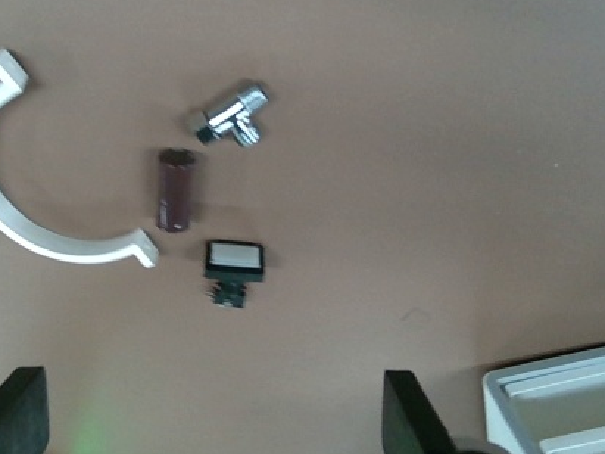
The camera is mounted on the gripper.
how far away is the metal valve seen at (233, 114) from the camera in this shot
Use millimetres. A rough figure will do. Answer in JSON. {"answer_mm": 408}
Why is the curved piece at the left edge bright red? It isn't red; it's white.
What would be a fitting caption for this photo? Small hardware parts on a brown surface
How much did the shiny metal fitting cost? The photo can't tell us that.
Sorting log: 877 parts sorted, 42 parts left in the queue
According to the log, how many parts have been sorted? 877 parts
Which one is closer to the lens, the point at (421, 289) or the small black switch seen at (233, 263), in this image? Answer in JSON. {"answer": "small black switch seen at (233, 263)"}
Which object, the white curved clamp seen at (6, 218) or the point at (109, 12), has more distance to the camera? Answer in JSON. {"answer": "white curved clamp seen at (6, 218)"}
